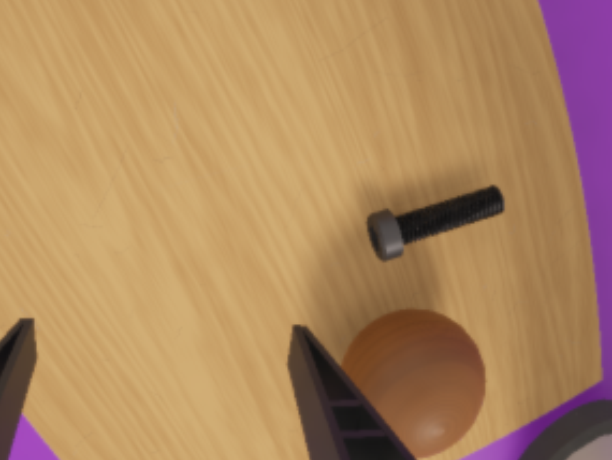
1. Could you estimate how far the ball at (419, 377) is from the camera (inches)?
8.2 inches.
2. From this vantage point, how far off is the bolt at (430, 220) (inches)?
8.9 inches.
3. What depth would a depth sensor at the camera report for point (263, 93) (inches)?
8.2 inches.
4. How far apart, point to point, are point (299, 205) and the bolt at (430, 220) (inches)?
1.9 inches.
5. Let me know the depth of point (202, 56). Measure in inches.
7.8 inches.
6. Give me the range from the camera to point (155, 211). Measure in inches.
8.5 inches.
